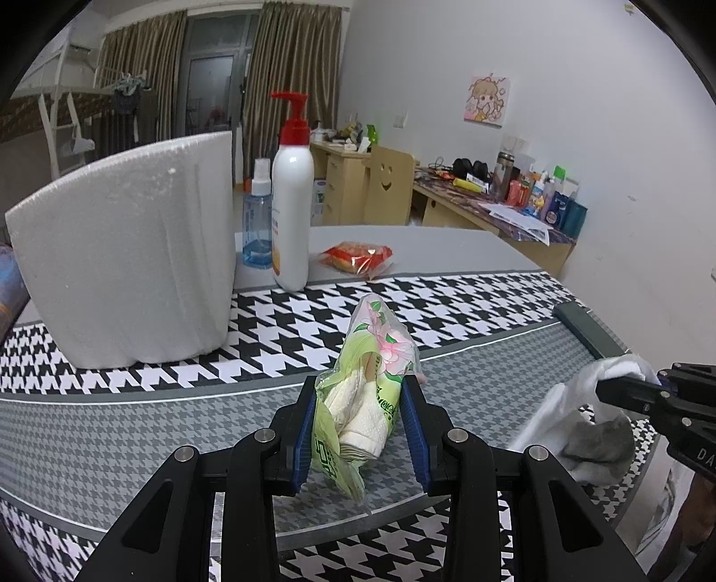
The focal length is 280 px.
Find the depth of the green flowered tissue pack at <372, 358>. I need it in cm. 10.8 cm
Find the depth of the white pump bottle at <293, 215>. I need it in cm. 23.4 cm
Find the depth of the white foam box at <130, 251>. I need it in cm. 11.8 cm
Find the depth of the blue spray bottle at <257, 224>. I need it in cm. 28.6 cm
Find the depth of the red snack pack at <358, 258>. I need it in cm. 31.8 cm
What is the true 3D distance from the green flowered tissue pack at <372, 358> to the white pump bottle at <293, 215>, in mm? 176 mm
